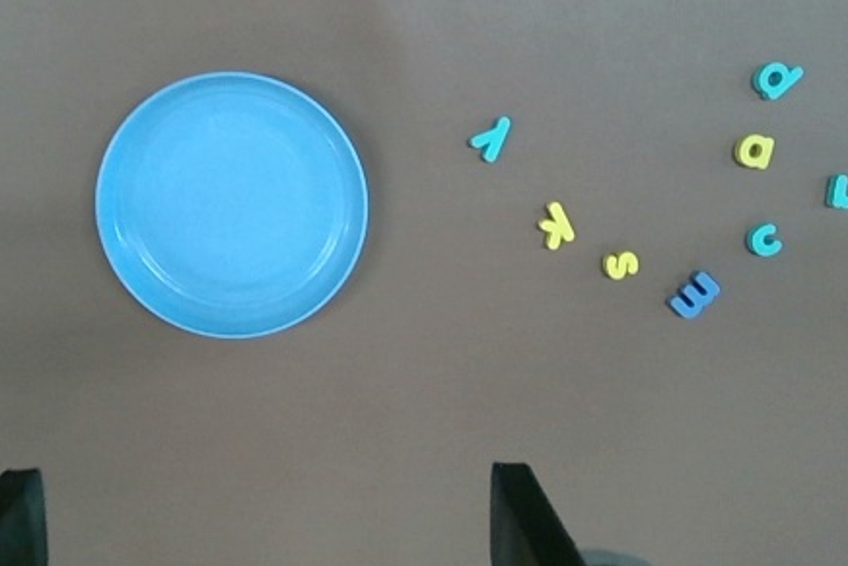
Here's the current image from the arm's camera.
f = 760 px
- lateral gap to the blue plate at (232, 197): Left 56 millimeters.
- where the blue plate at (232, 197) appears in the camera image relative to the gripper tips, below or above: Above.
